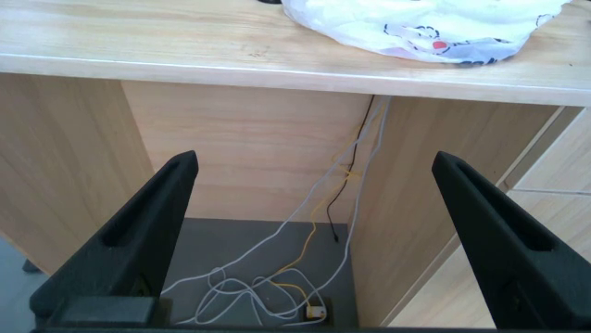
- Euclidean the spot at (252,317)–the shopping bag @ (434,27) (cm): 100.0
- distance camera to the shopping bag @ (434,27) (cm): 29.0
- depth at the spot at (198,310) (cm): 100.8
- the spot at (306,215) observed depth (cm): 120.0
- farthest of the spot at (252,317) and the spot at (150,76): spot at (252,317)
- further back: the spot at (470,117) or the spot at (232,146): spot at (232,146)
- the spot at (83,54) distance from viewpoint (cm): 27.8
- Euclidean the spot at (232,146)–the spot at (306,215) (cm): 42.5
